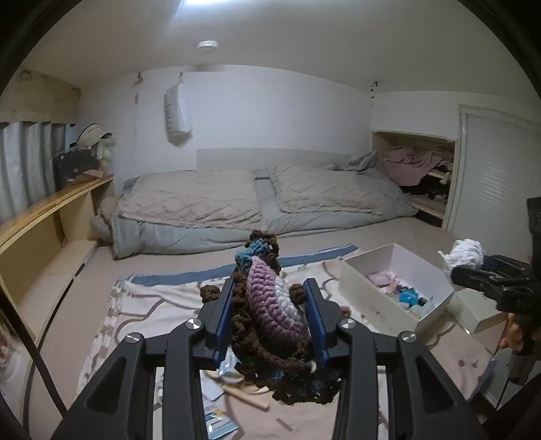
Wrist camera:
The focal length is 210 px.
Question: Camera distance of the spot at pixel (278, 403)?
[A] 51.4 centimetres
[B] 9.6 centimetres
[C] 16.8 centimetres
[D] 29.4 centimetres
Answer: D

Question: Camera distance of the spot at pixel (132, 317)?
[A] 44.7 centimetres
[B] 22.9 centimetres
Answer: A

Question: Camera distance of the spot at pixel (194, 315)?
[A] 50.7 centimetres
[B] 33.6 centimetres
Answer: A

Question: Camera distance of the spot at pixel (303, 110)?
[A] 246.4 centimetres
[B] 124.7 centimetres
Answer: B

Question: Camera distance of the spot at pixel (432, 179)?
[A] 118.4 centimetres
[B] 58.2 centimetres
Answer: A

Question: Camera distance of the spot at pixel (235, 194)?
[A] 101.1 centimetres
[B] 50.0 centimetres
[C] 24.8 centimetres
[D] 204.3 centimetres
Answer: A

